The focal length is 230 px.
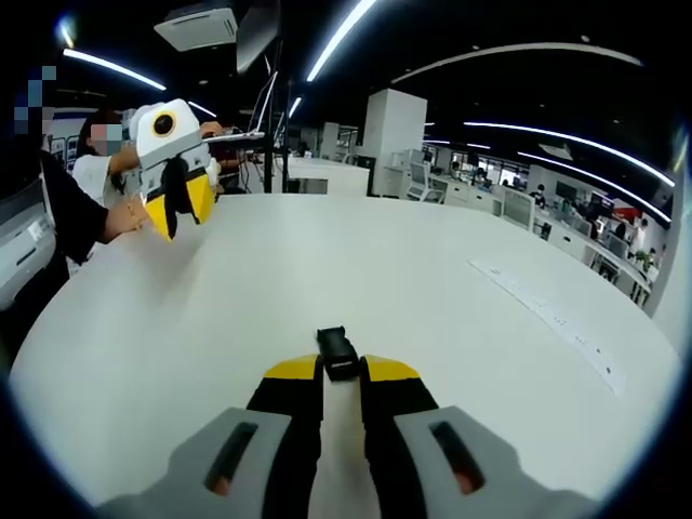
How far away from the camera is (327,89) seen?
177.79 inches

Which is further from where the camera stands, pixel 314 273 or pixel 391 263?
pixel 391 263

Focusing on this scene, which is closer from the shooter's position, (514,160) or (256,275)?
(256,275)

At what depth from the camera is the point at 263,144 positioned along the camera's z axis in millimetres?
808

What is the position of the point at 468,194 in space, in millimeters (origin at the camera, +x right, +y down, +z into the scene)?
(1567, -801, 2515)

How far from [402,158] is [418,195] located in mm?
1568

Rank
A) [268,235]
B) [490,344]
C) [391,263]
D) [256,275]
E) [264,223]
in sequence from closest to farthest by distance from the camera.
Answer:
[490,344]
[256,275]
[391,263]
[268,235]
[264,223]

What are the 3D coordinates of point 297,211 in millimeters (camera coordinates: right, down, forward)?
(-96, -93, 449)

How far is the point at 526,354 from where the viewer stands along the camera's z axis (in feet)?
0.461

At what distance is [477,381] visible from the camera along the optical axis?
0.122 meters

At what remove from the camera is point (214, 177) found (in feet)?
0.587

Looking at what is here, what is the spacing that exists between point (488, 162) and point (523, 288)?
6023 mm

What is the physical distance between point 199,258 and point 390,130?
5098mm

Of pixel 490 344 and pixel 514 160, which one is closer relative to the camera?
pixel 490 344

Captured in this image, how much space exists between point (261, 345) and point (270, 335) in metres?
0.012

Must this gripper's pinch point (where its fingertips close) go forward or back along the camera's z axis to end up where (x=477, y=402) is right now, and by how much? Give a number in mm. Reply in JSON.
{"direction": "back", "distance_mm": 22}

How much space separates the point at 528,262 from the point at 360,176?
1939 millimetres

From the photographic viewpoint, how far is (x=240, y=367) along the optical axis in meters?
0.119

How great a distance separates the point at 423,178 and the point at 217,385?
358.2 cm

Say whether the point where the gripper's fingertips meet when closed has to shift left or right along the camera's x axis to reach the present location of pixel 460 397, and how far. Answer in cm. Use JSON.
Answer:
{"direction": "right", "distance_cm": 6.2}

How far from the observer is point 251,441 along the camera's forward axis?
0.042 m

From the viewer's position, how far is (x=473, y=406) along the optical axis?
0.104m

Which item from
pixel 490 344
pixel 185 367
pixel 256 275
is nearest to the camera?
pixel 185 367

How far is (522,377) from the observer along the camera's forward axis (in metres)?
0.118

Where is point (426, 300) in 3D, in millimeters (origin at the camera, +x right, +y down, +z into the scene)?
(80, 42, 212)

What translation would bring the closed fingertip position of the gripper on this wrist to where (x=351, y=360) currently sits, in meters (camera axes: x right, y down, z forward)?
(-0.007, 0.008, 0.002)

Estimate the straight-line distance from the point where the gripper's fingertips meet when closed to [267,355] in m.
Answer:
0.062
